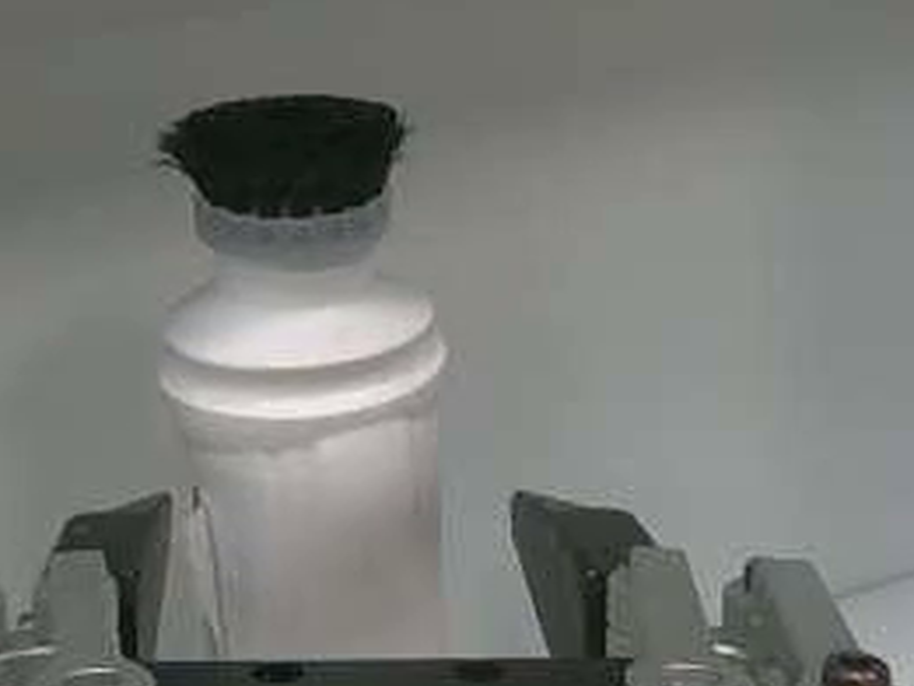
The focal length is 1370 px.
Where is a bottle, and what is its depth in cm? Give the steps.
Location: (306, 362)
Edge pixels: (162, 381), (439, 377)
Apparent size = √((439 - 162)² + (381 - 377)²) = 277 px
Physical size ≈ 3.6 cm
Depth = focal length · physical size / apparent size = 1370 · 3.6 / 277 = 17.8 cm
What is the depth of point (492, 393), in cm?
26.8
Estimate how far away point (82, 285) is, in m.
0.24
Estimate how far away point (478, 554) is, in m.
0.28
